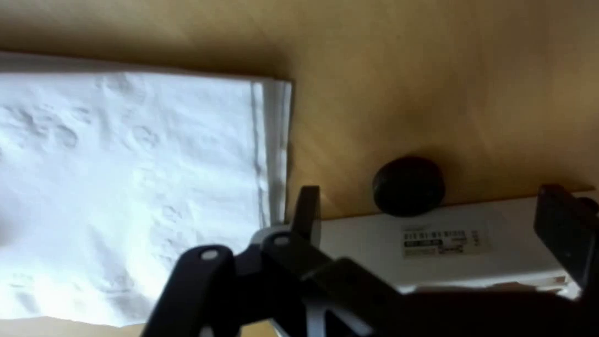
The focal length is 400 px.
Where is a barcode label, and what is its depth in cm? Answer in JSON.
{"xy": [445, 242], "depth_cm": 17.5}
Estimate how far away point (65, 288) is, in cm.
20.9
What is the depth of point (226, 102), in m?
0.138
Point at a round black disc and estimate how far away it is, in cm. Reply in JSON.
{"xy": [408, 187], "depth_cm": 16.6}
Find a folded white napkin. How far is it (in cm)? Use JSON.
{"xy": [137, 178], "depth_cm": 16.1}
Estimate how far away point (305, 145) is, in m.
0.159
